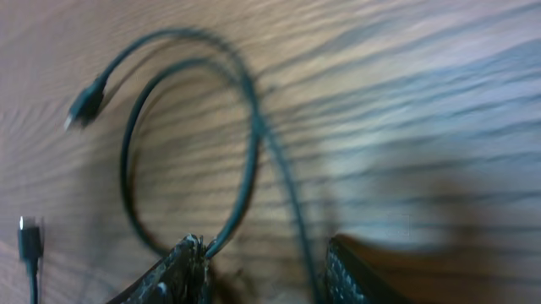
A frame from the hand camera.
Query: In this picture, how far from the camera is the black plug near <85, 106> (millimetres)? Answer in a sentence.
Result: The distance between the lens and the black plug near <85, 106> is 184 mm.
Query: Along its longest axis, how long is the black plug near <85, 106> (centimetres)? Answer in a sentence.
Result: The length of the black plug near <85, 106> is about 3.4 cm.
